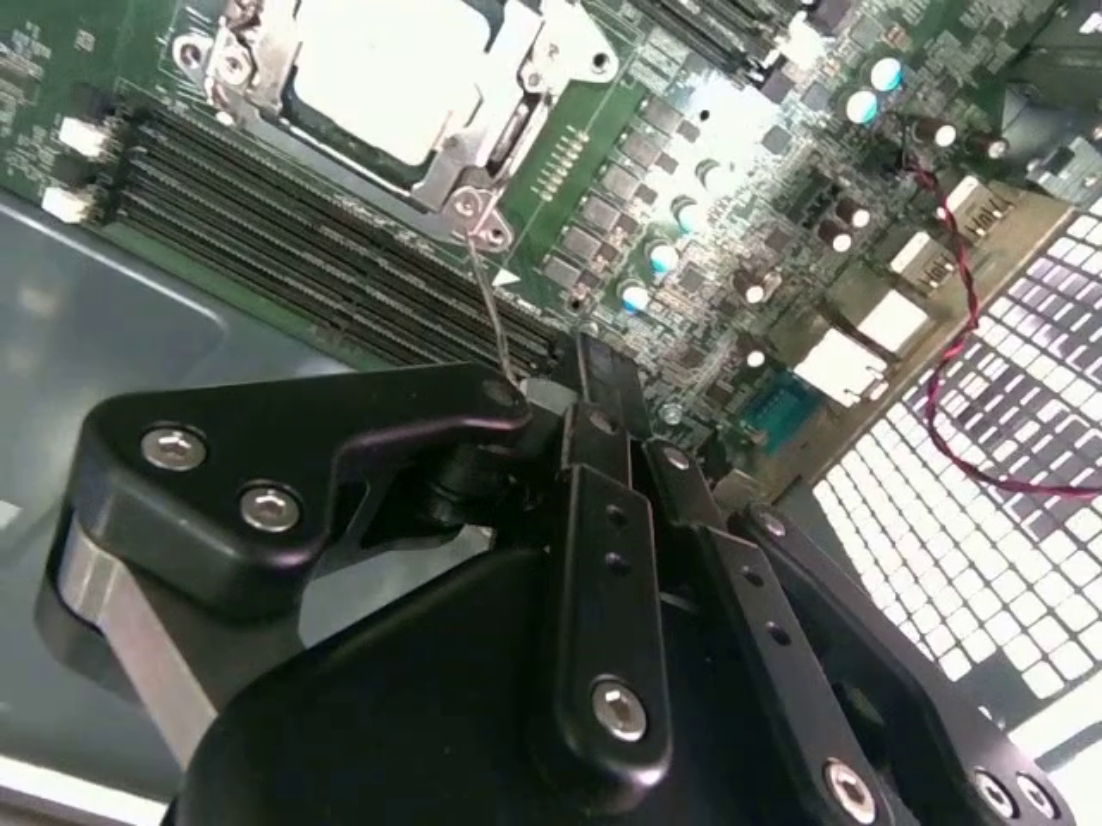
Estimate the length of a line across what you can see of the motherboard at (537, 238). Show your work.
True size ≈ 25.8 cm
Opposite edges: (109, 238), (984, 238)
Apparent size = 984 - 109 = 875 px
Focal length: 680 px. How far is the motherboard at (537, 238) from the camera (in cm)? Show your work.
Distance = focal length * true size / apparent size = 680 * 25.8 / 875 = 20.1 cm
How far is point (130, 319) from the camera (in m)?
0.202
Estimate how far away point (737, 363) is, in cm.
23.1
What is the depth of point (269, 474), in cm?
7.4
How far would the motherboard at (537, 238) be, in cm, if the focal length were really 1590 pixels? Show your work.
Distance = focal length * true size / apparent size = 1590 * 25.8 / 875 = 46.9 cm
